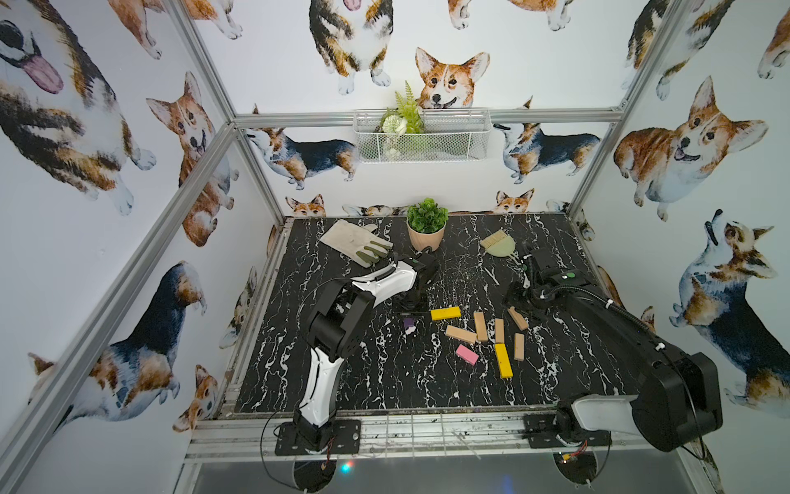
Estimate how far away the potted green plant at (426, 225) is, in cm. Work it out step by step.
Opposite edges: (407, 225), (445, 225)
Physical span ≈ 12.9 cm
Span in the image = 445 − 407 = 38 px
Focal length ≈ 310 px
Depth = focal length × physical span / span in the image = 310 × 12.9 / 38 = 105.2 cm
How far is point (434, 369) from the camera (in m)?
0.860
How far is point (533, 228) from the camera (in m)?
1.208
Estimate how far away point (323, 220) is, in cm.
123.8
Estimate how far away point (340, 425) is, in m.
0.770
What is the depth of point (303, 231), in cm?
120.6
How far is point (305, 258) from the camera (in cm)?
111.2
